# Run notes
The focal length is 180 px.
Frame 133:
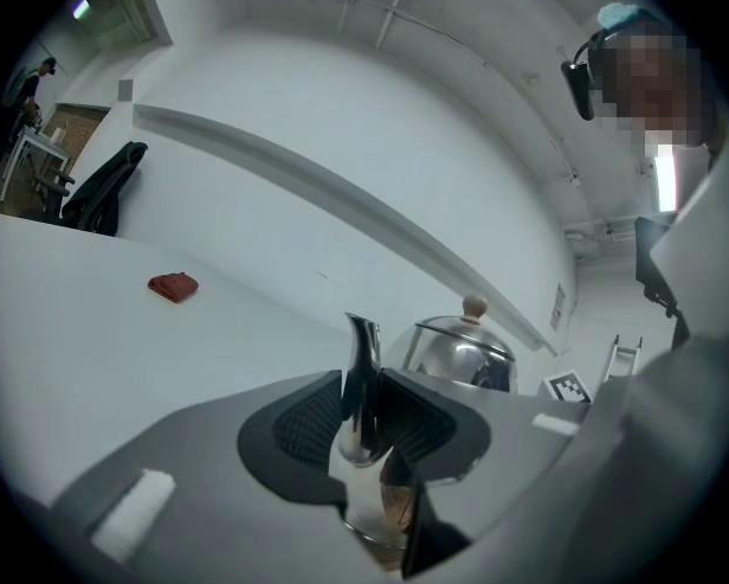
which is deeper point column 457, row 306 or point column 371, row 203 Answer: Point column 457, row 306
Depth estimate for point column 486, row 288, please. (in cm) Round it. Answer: 123 cm
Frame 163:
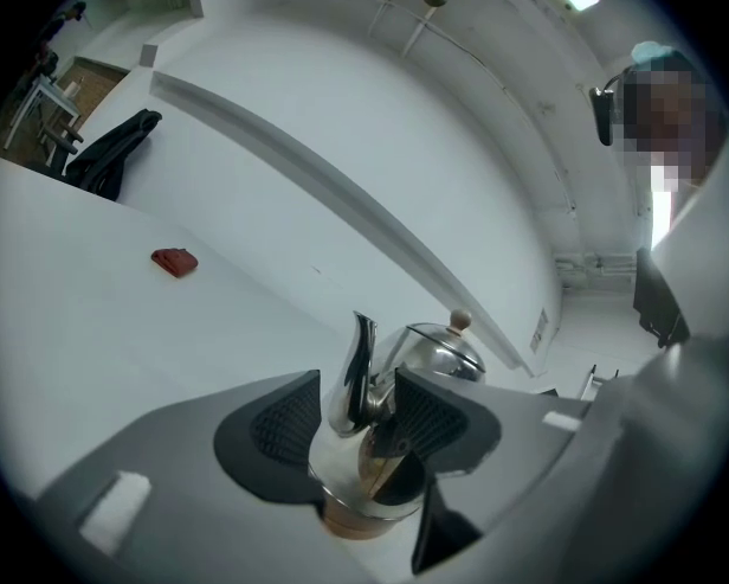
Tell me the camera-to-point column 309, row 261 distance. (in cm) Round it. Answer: 96 cm
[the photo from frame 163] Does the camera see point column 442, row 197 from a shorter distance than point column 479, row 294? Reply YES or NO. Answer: YES
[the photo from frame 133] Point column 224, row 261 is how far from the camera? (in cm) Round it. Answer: 81 cm
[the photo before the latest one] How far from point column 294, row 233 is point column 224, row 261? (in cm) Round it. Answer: 41 cm
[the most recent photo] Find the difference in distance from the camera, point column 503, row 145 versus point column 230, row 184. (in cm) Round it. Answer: 46 cm
